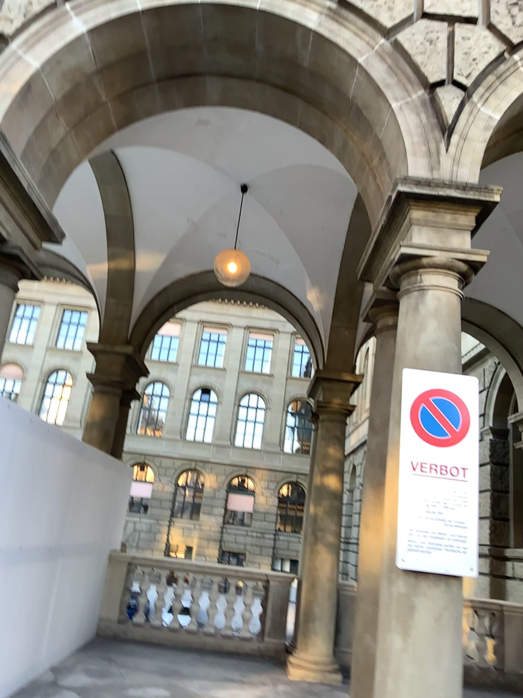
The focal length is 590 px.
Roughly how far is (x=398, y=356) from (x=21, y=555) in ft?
10.4

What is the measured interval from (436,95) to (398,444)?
2.22 meters

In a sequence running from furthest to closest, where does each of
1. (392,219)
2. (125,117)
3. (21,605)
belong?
(125,117), (21,605), (392,219)

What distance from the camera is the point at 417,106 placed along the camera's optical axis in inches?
145

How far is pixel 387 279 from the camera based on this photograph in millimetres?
3880

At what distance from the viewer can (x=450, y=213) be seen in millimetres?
3456

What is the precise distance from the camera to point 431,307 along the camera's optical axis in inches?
130

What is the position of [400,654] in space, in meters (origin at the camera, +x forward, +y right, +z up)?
(2.79, 0.66, -1.44)

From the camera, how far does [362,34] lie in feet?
12.5

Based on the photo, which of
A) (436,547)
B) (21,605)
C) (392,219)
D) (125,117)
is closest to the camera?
(436,547)

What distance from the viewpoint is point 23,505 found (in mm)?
4444

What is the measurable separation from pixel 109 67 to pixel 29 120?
0.79 meters

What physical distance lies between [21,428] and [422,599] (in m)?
3.00

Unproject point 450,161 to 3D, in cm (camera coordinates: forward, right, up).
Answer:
(354, 115, 114)

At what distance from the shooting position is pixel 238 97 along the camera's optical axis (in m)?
4.81

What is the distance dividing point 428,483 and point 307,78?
121 inches

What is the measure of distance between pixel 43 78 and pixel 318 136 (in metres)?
2.13

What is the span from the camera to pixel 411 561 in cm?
288

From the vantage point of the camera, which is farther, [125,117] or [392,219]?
[125,117]

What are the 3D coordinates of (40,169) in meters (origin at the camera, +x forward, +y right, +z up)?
(4.35, -1.65, 1.34)

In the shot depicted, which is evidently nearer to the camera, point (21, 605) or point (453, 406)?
point (453, 406)

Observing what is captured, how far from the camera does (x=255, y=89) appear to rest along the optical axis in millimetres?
4687

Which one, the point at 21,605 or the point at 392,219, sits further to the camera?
the point at 21,605
